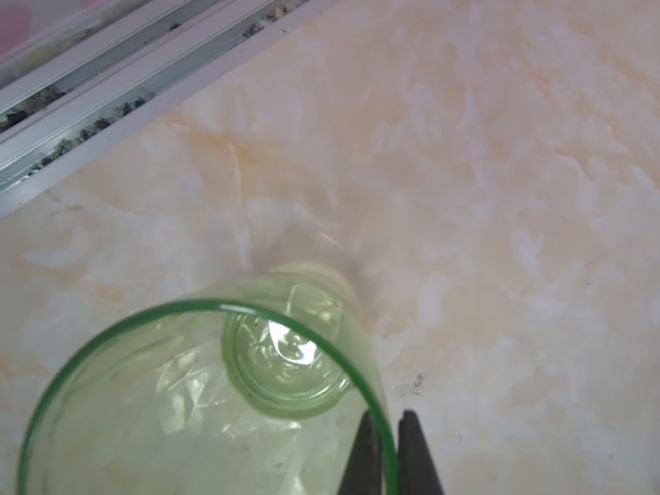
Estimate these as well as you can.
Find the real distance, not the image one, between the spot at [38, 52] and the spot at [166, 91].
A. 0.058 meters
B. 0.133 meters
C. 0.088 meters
C
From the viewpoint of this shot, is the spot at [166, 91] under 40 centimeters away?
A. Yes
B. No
A
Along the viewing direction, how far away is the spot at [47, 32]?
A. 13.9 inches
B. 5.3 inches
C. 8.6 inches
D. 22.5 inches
C
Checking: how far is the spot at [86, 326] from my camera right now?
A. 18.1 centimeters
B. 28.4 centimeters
A
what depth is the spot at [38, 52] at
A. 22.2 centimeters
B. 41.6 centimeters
A
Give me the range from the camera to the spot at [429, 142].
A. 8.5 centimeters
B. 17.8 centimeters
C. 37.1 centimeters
B
